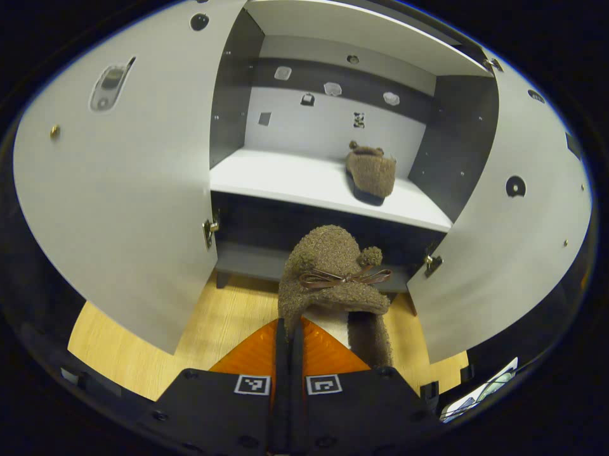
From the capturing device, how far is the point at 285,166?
0.44 m

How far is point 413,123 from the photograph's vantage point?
0.48 m

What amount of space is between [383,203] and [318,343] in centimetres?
33.2

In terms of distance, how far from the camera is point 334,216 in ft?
1.91

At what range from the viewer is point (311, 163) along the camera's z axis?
1.580 ft

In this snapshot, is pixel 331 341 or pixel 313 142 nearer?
pixel 331 341

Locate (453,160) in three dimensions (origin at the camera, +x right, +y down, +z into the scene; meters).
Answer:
(0.356, -0.180, 0.357)

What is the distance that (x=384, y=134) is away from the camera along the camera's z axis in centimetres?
52.4

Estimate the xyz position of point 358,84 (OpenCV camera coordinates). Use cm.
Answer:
(16.5, -46.1, 42.2)

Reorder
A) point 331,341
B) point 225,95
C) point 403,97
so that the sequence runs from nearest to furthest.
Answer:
point 331,341 → point 225,95 → point 403,97

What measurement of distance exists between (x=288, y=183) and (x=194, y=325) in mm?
425

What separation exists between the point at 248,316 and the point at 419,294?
1.384ft

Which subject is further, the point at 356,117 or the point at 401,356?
the point at 356,117

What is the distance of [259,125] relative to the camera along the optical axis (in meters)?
0.52

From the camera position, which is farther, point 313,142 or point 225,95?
point 313,142

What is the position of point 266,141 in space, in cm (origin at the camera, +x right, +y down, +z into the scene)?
(-10.9, -29.7, 55.2)

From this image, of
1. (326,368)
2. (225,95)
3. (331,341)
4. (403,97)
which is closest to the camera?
(326,368)

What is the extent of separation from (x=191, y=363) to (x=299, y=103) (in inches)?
31.41

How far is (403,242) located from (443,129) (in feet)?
1.30

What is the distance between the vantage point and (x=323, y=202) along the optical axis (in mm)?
329

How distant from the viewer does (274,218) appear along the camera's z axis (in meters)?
0.56

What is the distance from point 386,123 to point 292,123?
282 millimetres

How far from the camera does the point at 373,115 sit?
48.7 centimetres
